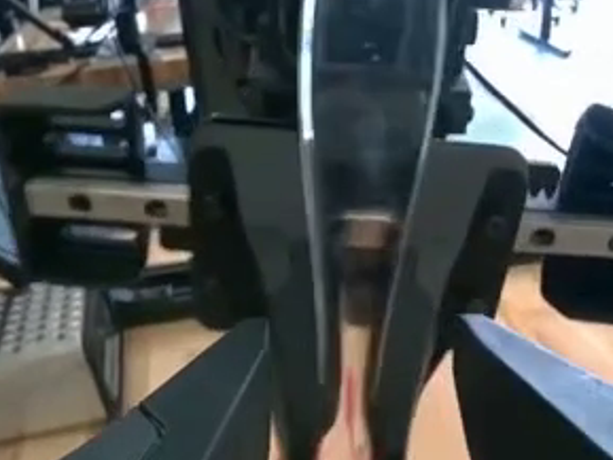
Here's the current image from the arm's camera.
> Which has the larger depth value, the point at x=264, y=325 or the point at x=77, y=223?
The point at x=77, y=223.
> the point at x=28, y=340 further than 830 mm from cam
No.
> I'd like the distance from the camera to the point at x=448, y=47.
174 mm.
